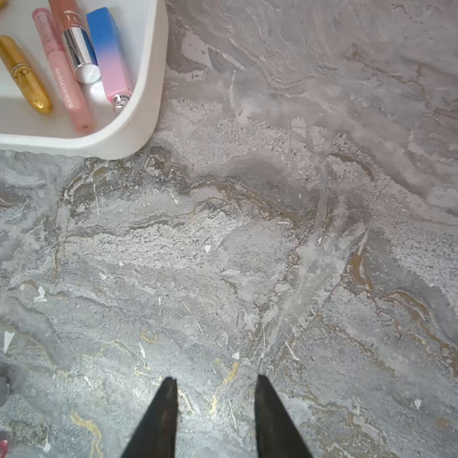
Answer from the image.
What's the fingertip-to-target distance if the target is the gold lipstick seen at <14, 59>?
A) 0.16 m
B) 0.29 m
C) 0.55 m
=> B)
